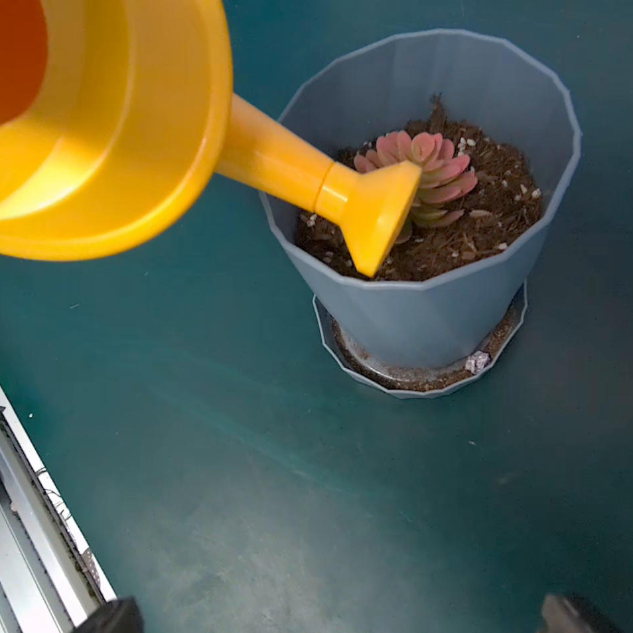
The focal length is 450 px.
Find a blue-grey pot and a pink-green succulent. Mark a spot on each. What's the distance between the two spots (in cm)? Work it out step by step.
Blue-grey pot: at (427, 322), depth ≈ 20.3 cm
Pink-green succulent: at (449, 180), depth ≈ 22.3 cm
Difference in the image plane ≈ 6.9 cm
Depth difference = 22.3 - 20.3 = 2.0 cm
Distance = sqrt(difference in the image plane^2 + depth difference^2) = sqrt(6.9^2 + 2.0^2) = 7.2 cm
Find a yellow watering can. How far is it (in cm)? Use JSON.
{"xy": [42, 125], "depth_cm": 11.3}
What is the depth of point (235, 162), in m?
0.153
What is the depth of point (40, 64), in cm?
11.0
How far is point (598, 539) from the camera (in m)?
0.242
